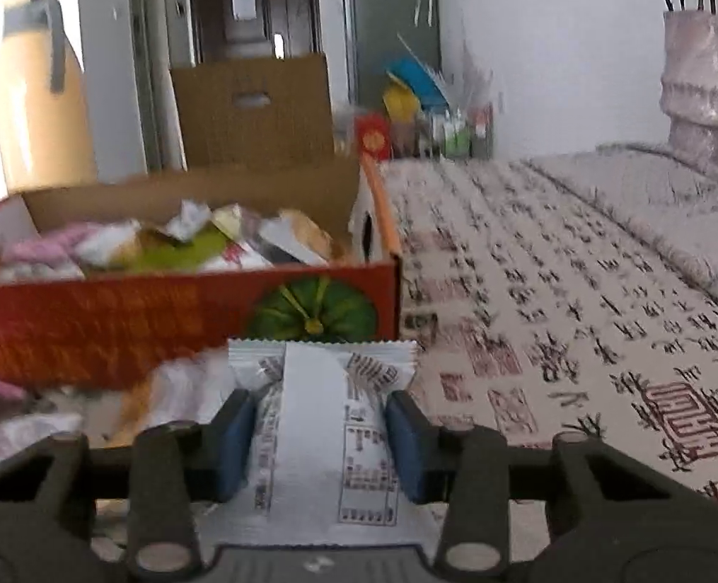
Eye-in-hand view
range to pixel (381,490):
11 cm
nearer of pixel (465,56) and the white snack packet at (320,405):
The white snack packet at (320,405)
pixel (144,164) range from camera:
340 cm
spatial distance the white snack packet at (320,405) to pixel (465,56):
256 cm
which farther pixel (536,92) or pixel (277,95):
Pixel (536,92)
